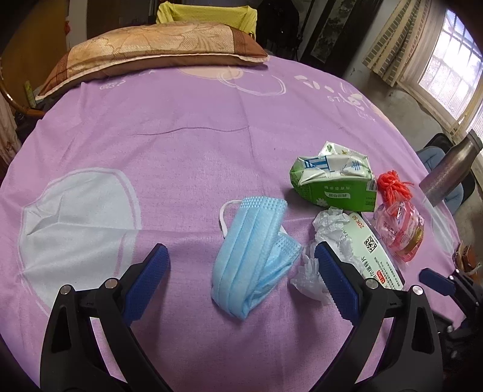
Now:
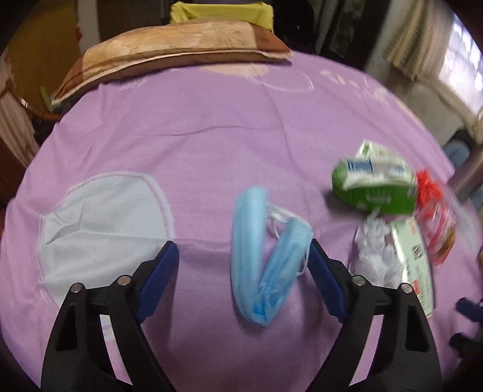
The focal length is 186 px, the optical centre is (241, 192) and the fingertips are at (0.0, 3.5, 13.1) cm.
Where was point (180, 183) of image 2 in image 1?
[148, 179]
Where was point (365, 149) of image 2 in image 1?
[328, 149]
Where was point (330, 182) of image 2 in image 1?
[289, 179]
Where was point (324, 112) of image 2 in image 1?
[292, 114]
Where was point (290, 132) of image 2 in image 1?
[255, 133]
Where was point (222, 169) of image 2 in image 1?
[188, 167]
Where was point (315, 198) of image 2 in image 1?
[274, 194]
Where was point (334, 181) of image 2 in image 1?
[291, 178]
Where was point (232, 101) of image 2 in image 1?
[203, 103]
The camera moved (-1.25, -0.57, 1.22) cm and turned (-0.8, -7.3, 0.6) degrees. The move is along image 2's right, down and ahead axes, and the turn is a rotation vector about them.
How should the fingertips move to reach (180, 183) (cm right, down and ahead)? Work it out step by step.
Match in image 1: (148, 179)
Lens distortion: small
Without the rotation = (148, 179) rotated by (0.8, 7.3, -0.6) degrees = (176, 178)
Shift in y = 178 - 183 = -5 px, too small to triangulate
Estimated depth ≈ 15.3 cm
Right of the camera ≈ -5.3 cm
Down from the camera ≈ -0.7 cm
Offset = (right, down, depth) - fingertips = (-5.3, -0.7, 15.3) - (0.0, 3.5, 13.1) = (-5.3, -4.2, 2.2) cm
Between the fingers? no
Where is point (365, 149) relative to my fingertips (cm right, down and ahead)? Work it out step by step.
Match in image 1: (328, 149)
Lens distortion: too large to triangulate
Estimated depth ≈ 16.7 cm
Right of the camera ≈ 13.6 cm
Down from the camera ≈ -4.7 cm
Offset = (right, down, depth) - fingertips = (13.6, -4.7, 16.7) - (0.0, 3.5, 13.1) = (13.6, -8.2, 3.6) cm
Between the fingers? no
